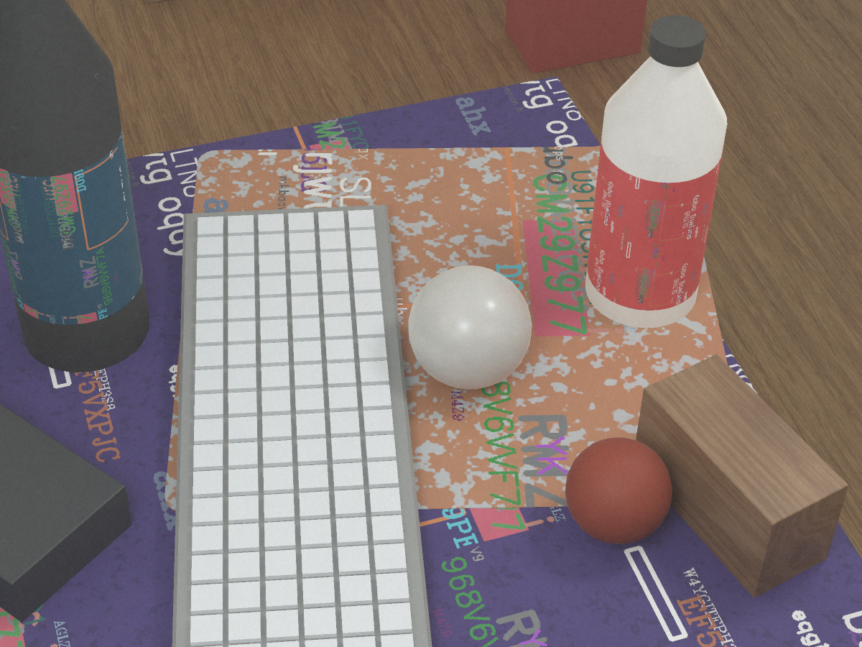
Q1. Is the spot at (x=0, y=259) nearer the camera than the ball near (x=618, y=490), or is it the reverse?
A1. the ball near (x=618, y=490)

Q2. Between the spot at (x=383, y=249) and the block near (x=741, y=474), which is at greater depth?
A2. the spot at (x=383, y=249)

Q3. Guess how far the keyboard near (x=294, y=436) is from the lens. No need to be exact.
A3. 94 centimetres

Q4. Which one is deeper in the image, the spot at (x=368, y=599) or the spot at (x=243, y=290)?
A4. the spot at (x=243, y=290)

